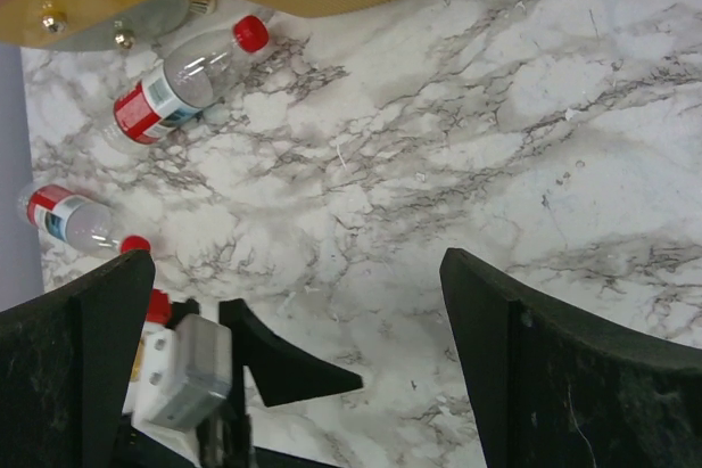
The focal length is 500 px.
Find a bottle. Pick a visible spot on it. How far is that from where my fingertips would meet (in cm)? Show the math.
Where the fingertips would meet: at (293, 259), depth ≈ 14.9 cm
Bottle: at (63, 212), depth ≈ 60.1 cm
Forward = object depth - fingertip depth = 60.1 - 14.9 = 45.2 cm
Right of the fingertips ≈ -30.3 cm
Down from the fingertips ≈ -0.1 cm
Straight-line distance = √(forward² + right² + down²) = √(45.2² + (-30.3)² + (-0.1)²) = 54.4 cm
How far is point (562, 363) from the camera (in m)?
0.079
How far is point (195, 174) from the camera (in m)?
0.562
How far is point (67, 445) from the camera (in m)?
0.097
